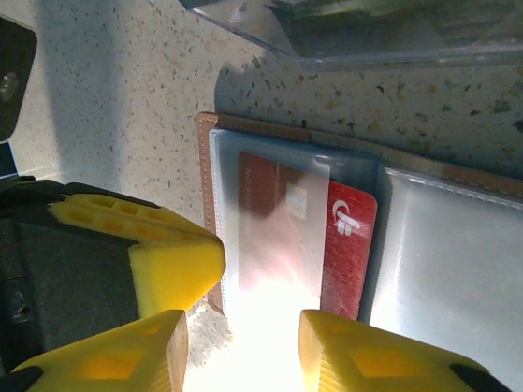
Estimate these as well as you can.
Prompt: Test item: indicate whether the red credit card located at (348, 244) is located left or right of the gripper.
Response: Right.

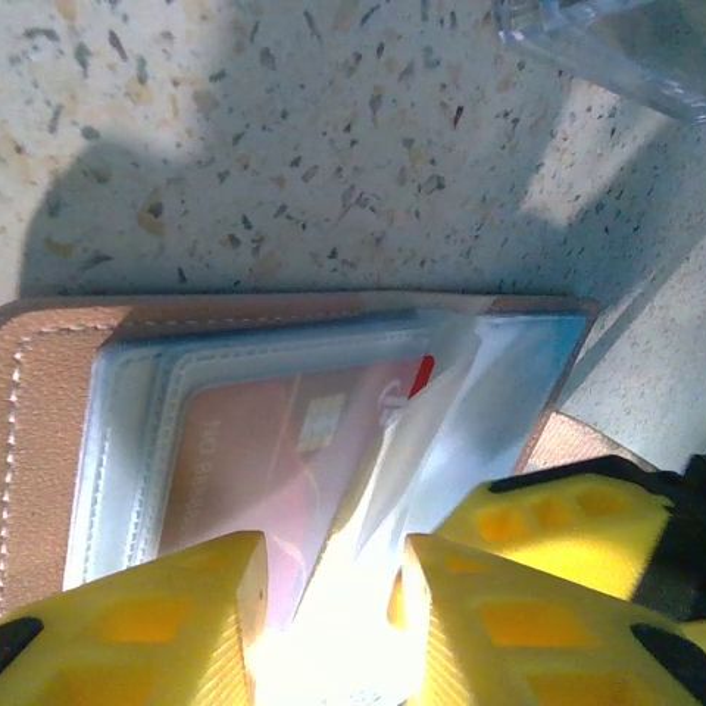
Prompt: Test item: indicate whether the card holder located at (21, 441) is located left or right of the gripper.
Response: Left.

